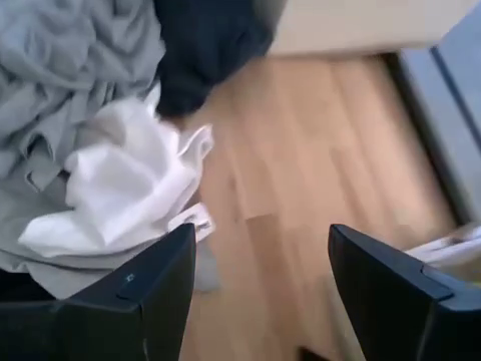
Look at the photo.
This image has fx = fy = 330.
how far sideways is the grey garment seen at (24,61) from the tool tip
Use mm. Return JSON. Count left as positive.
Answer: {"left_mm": 195}
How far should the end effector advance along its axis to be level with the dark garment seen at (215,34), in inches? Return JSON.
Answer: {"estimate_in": 11.8}
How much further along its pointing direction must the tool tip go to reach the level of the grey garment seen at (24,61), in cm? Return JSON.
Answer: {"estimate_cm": 19.8}
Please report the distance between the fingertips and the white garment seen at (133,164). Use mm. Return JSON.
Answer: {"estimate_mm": 209}
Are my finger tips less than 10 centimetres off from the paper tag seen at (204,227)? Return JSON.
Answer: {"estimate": false}
